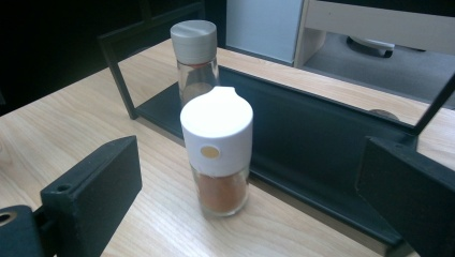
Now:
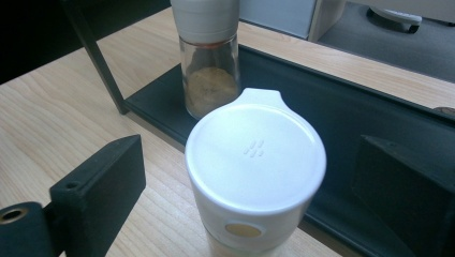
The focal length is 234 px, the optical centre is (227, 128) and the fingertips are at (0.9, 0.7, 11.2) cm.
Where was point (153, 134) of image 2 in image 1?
[157, 132]
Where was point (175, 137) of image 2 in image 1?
[174, 133]
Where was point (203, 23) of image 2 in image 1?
[192, 50]
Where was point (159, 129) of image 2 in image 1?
[161, 127]
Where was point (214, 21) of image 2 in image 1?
[200, 49]
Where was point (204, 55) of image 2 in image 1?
[194, 73]
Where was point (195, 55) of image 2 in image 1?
[188, 73]
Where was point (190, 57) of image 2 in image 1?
[184, 74]
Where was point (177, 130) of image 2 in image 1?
[175, 127]
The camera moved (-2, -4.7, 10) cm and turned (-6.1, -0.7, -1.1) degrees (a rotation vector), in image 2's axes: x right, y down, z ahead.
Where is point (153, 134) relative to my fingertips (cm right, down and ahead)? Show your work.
Match in image 1: (157, 132)
Lens distortion: small
Corrected for the turn = (157, 132) rotated by (6.1, 0.7, 1.1) degrees = (160, 106)
Shift in y = 106 - 134 = -28 px
Pixels from centre = 106 - 128 = -22 px
Depth = (focal length * move down - pixels from centre * move ahead) / shift = (234 * (-4.7) - (-22) * 10) / (-28) = (-1099.8 - (-220)) / (-28) = -879.8 / (-28) = 31.4 cm
Right of the camera = (x - centre x) * depth / focal length = (153 - 227) * 31.4 / 234 = -9.9 cm
Down from the camera = (y - centre y) * depth / focal length = (134 - 128) * 31.4 / 234 = 0.8 cm
From the fingertips = (right, down, depth) - fingertips = (-9.9, 0.8, 31.4) - (0.9, 0.7, 11.2) = (-10.8, 0.1, 20.2) cm
If I closed now, would that point be between the fingertips? no
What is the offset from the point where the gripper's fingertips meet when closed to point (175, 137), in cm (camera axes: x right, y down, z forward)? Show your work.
Match in image 1: (174, 133)
Lens distortion: small
Corrected for the turn = (174, 133) rotated by (6.1, 0.7, 1.1) degrees = (177, 107)
Shift in y = 107 - 137 = -30 px
Pixels from centre = 107 - 128 = -21 px
Depth = (focal length * move down - pixels from centre * move ahead) / shift = (234 * (-4.7) - (-21) * 10) / (-30) = (-1099.8 - (-210)) / (-30) = -889.8 / (-30) = 29.7 cm
Right of the camera = (x - centre x) * depth / focal length = (175 - 227) * 29.7 / 234 = -6.6 cm
Down from the camera = (y - centre y) * depth / focal length = (137 - 128) * 29.7 / 234 = 1.1 cm
From the fingertips = (right, down, depth) - fingertips = (-6.6, 1.1, 29.7) - (0.9, 0.7, 11.2) = (-7.5, 0.4, 18.5) cm
If I closed now, would that point be between the fingertips? no
